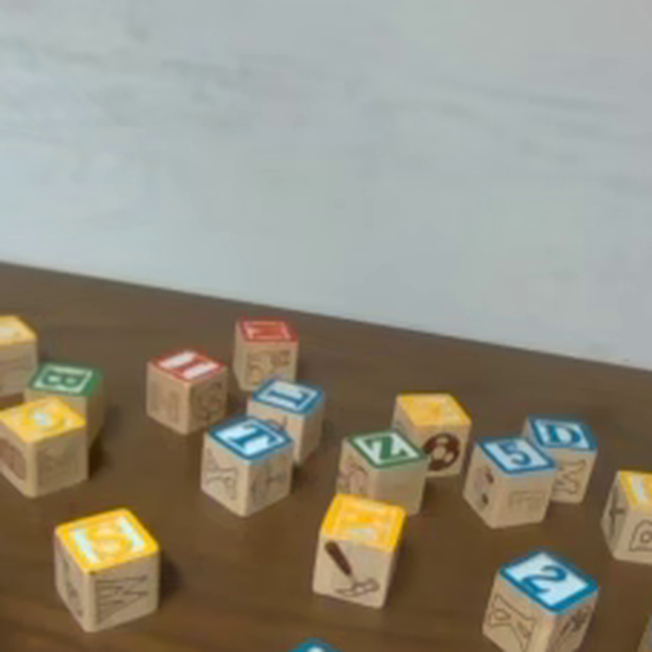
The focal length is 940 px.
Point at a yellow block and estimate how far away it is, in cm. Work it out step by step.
Location: (104, 541)
Edges: (71, 550), (143, 529)
Size in the image = sqrt((143 - 71)^2 + (550 - 529)^2) = 75 px
Real size: about 2.7 cm
Distance from the camera = focal length * real size / size in the image = 940 * 2.7 / 75 = 33.8 cm
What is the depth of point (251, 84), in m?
0.563
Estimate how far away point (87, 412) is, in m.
0.439
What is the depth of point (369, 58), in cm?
54.8
